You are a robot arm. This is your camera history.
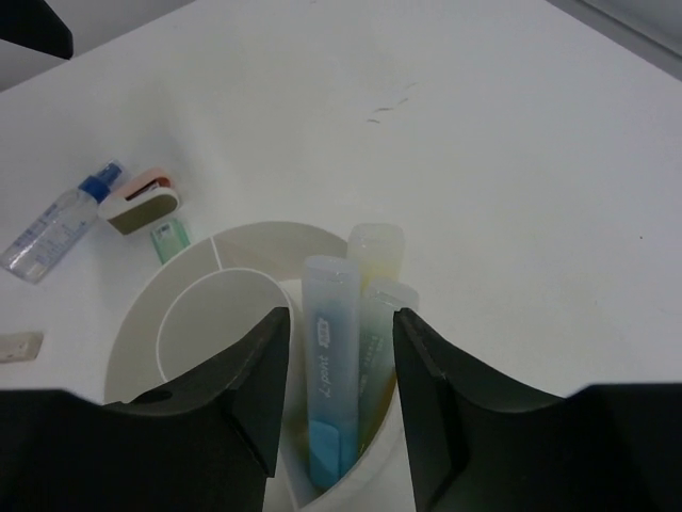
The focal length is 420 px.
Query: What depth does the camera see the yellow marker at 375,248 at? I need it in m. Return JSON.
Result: {"estimate_m": 0.168}
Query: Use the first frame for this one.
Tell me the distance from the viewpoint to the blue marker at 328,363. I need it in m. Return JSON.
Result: {"estimate_m": 0.168}
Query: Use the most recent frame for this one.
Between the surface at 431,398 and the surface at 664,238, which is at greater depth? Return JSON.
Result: {"estimate": "surface at 664,238"}
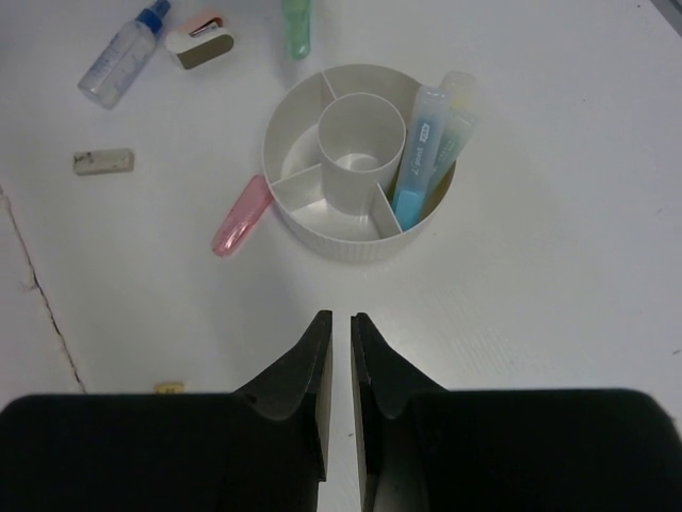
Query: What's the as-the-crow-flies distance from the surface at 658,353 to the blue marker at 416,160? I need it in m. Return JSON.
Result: {"estimate_m": 0.289}
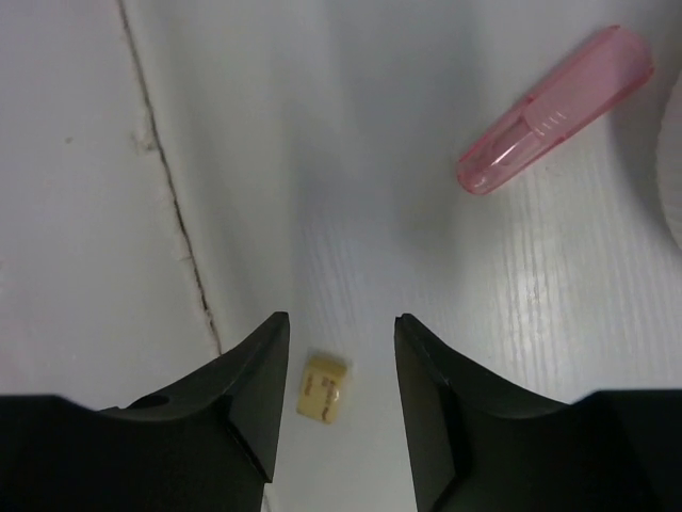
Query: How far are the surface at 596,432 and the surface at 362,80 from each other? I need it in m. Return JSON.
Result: {"estimate_m": 0.192}
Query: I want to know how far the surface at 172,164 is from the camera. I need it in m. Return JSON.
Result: {"estimate_m": 0.237}
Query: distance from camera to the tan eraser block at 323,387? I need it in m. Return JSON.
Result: {"estimate_m": 0.235}
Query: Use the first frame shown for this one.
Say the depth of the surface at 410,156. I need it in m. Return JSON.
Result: {"estimate_m": 0.362}
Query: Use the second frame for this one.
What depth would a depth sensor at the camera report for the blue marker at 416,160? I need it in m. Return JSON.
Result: {"estimate_m": 0.298}
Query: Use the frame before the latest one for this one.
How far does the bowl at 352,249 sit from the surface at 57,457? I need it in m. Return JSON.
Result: {"estimate_m": 0.287}
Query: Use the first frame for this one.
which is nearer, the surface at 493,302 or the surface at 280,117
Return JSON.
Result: {"estimate": "surface at 493,302"}
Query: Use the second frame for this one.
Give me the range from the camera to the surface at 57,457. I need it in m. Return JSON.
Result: {"estimate_m": 0.031}
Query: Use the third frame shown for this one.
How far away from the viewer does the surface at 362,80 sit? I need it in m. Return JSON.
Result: {"estimate_m": 0.200}
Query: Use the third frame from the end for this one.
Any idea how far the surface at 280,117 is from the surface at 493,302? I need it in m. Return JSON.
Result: {"estimate_m": 0.273}
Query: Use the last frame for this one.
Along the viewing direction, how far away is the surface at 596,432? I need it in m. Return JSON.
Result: {"estimate_m": 0.037}
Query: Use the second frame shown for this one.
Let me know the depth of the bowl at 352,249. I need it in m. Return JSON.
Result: {"estimate_m": 0.315}
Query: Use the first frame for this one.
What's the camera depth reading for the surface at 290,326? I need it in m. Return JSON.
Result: {"estimate_m": 0.162}
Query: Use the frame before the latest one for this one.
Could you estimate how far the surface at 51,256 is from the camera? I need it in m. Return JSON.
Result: {"estimate_m": 0.392}
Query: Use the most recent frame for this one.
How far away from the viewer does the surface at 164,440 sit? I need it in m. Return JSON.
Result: {"estimate_m": 0.048}
